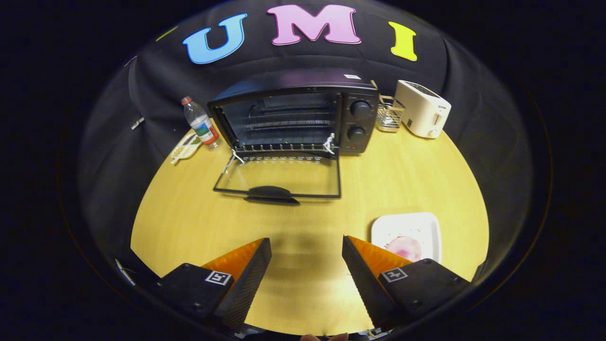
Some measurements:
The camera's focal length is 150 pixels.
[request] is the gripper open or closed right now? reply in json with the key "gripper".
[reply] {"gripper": "open"}
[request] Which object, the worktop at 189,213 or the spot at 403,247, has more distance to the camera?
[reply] The worktop.
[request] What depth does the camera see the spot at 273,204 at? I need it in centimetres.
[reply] 29.4 cm.
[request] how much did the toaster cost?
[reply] can't tell from the photo
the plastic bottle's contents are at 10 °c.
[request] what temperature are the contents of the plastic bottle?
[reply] the contents of the bottle are at 10 °c.
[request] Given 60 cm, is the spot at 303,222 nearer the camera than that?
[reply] Yes.
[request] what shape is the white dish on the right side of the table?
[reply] it's roughly square with rounded corners.
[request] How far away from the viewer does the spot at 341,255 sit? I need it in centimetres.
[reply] 22.2 cm.
